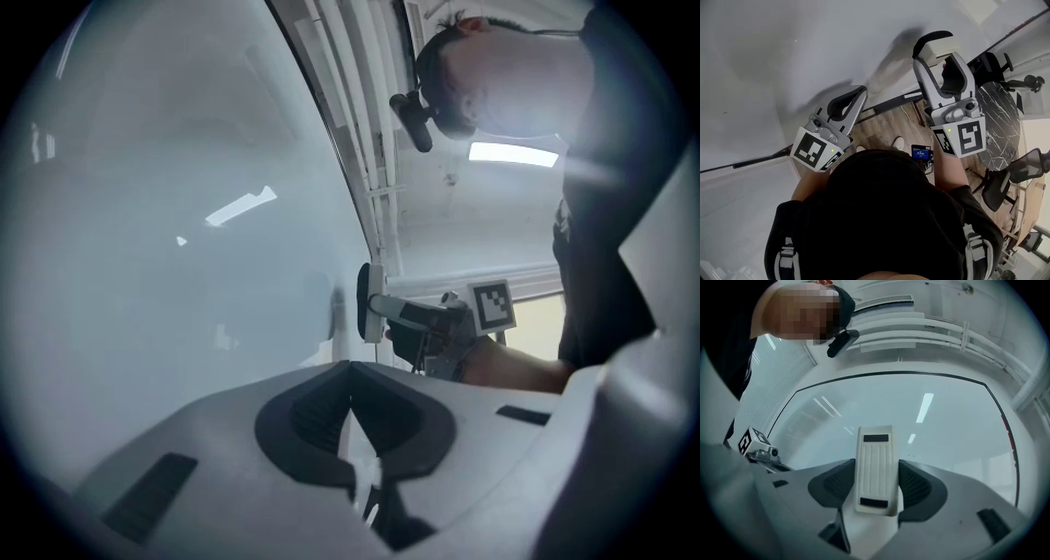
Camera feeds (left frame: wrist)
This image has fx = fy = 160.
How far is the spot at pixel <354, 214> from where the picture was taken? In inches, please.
Close to 17.5 inches.
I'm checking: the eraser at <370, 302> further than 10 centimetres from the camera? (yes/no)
Yes
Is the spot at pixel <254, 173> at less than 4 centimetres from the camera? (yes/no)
No
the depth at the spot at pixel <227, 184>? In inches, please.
Maybe 3.0 inches.
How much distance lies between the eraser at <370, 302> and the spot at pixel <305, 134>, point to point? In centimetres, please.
About 24.2 centimetres apart.
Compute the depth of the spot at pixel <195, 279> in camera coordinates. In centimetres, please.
The depth is 6.0 centimetres.
